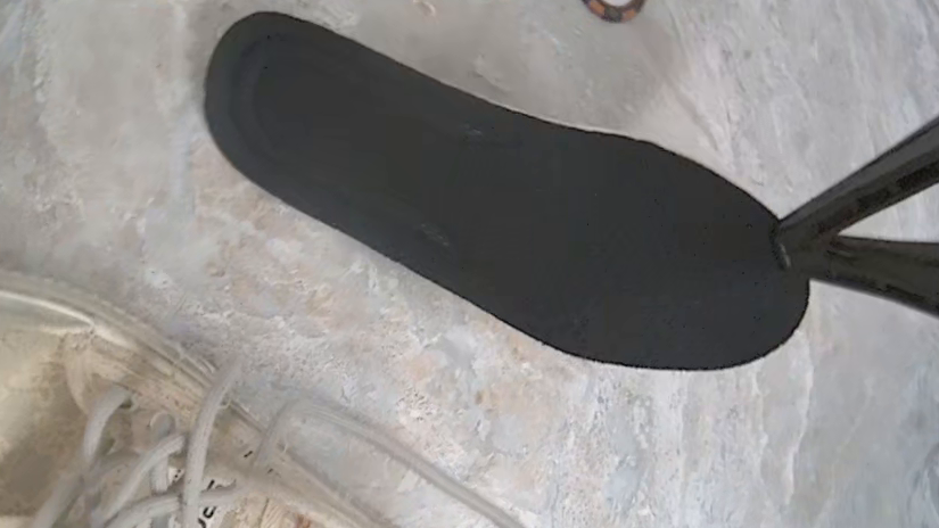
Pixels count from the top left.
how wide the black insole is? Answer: about 0.080 metres
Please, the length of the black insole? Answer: about 0.244 metres
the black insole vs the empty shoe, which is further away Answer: the black insole
